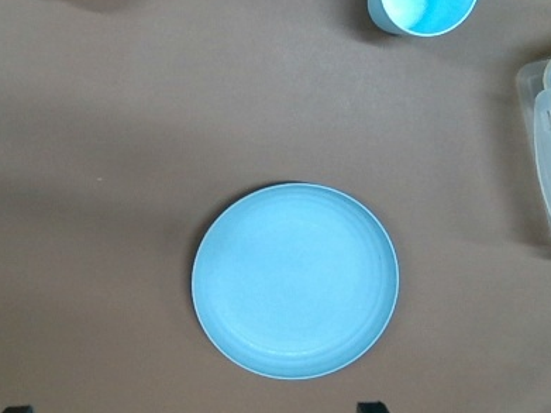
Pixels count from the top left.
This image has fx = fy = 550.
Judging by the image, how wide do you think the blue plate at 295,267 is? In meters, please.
around 0.201 meters
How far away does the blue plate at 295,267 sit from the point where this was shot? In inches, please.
around 21.2 inches
